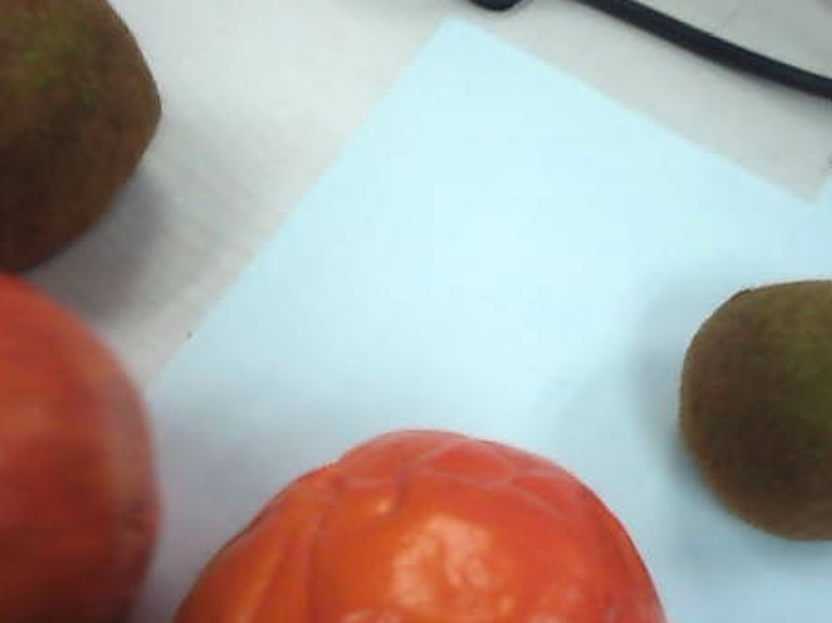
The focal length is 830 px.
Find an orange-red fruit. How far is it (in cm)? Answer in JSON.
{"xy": [418, 611], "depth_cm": 9.1}
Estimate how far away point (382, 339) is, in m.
0.201
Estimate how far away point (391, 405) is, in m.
0.194
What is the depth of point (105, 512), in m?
0.116
